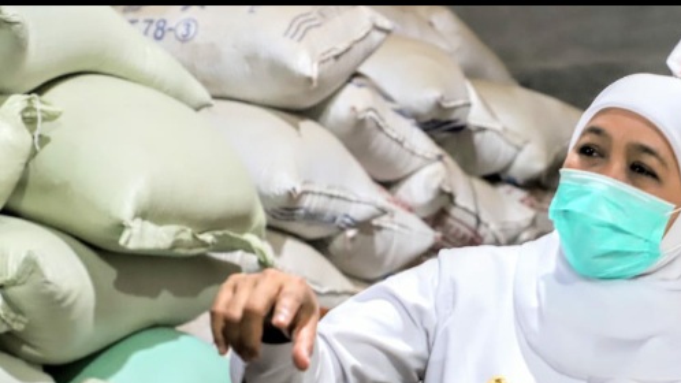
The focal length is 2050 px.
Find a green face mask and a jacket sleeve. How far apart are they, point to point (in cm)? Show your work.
Green face mask: pixel (607, 225), depth ≈ 236.4 cm
Jacket sleeve: pixel (348, 354), depth ≈ 239.4 cm
Gap in the image plane ≈ 33.8 cm
Depth gap = 239.4 - 236.4 = 3.0 cm
Distance = √(gap in the image plane² + depth gap²) = √(33.8² + 3.0²) = 33.9 cm
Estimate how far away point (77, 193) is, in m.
2.832
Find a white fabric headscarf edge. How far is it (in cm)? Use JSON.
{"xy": [665, 293], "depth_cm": 242.5}
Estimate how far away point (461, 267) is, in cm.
248.5
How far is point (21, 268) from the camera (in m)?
2.701
